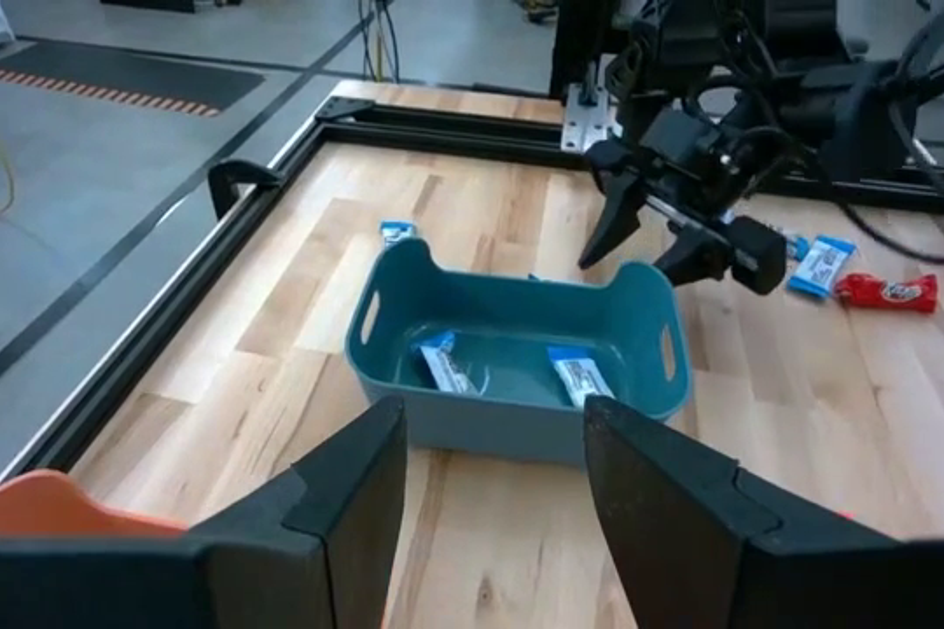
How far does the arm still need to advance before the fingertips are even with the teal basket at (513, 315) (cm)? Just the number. 31.8
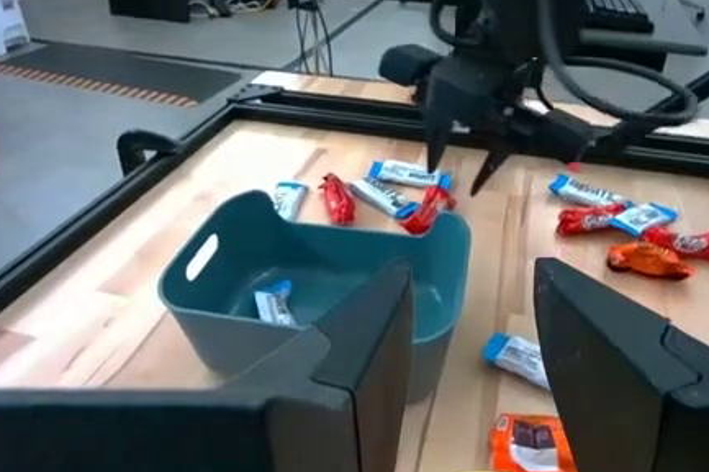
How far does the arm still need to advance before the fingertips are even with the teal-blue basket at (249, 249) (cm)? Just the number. 30.6
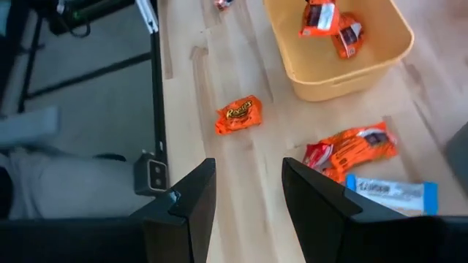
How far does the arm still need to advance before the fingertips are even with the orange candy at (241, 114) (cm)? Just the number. 24.4
